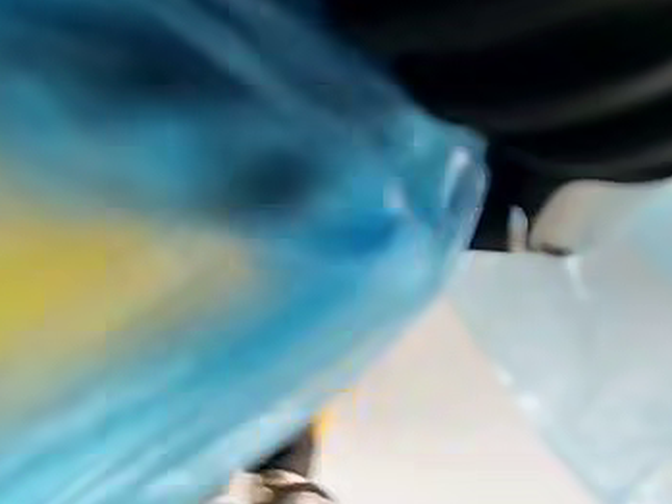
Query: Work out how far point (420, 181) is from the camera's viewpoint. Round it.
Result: Approx. 8 centimeters
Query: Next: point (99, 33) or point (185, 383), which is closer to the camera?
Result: Point (99, 33)
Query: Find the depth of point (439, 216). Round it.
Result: Approx. 9 centimeters
